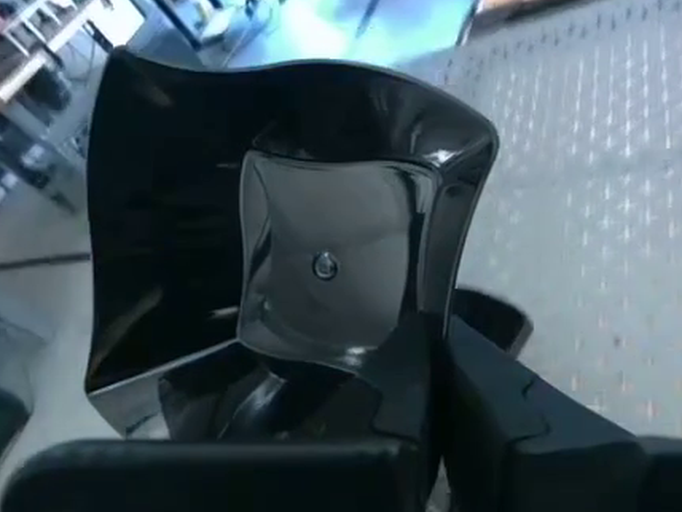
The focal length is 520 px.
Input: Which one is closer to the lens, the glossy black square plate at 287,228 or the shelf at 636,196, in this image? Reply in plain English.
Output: Between the glossy black square plate at 287,228 and the shelf at 636,196, the lens is nearest to the glossy black square plate.
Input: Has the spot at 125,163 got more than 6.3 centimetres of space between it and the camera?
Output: Yes
